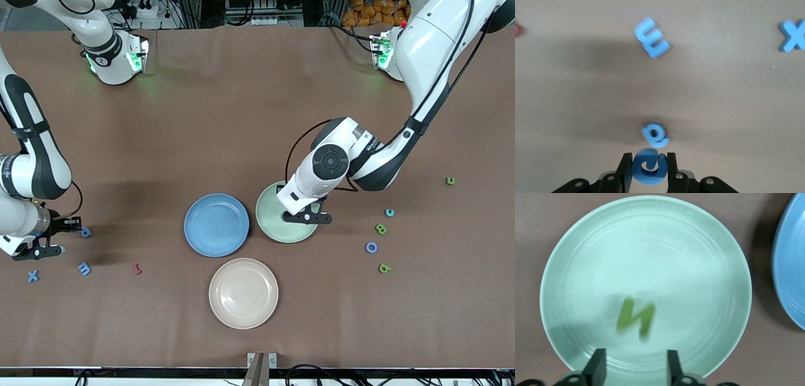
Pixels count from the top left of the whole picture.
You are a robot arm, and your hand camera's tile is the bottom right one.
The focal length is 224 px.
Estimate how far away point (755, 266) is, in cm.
23.9
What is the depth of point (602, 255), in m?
0.215
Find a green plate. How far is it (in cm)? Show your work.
Position in the image: (573, 258)
Endpoints: (558, 242), (734, 348)
Size in the image = √((734 - 558)² + (348 - 242)²) = 205 px
True size ≈ 19.8 cm
Distance from the camera = focal length · true size / size in the image = 224 · 19.8 / 205 = 21.6 cm
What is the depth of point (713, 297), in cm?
23.7
